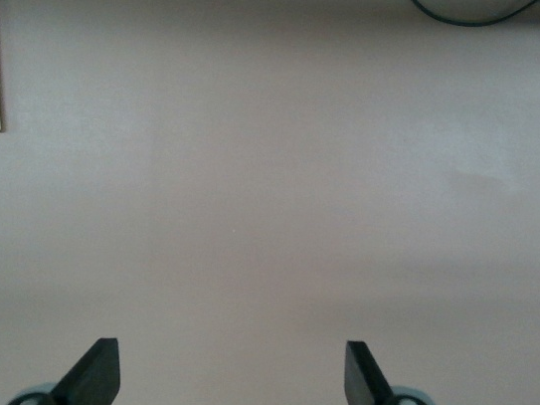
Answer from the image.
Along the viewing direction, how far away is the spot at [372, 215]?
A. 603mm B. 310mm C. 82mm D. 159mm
A. 603mm

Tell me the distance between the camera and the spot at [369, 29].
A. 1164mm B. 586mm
B. 586mm

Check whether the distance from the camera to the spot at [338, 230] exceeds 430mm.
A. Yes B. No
A. Yes

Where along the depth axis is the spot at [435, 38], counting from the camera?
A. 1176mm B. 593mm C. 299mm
B. 593mm

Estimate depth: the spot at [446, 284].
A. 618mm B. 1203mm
A. 618mm

